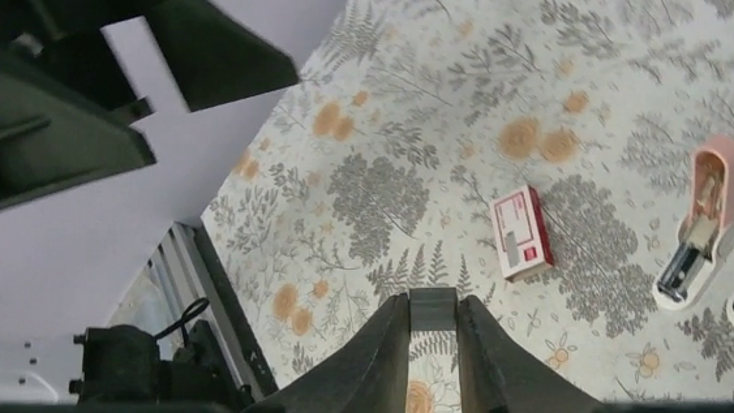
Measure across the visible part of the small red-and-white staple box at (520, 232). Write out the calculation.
True size ≈ 3.9 cm
Endpoints: (496, 239), (544, 227)
Size in pixels = √((544 − 496)² + (239 − 227)²) = 49 px
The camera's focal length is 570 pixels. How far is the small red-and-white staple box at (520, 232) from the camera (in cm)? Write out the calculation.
Depth = focal length × true size ÷ size in pixels = 570 × 3.9 ÷ 49 = 45.4 cm
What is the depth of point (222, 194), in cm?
76.4
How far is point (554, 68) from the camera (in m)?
0.48
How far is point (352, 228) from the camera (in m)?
0.57
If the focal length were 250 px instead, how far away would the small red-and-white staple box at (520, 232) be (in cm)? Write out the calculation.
Depth = focal length × true size ÷ size in pixels = 250 × 3.9 ÷ 49 = 19.9 cm
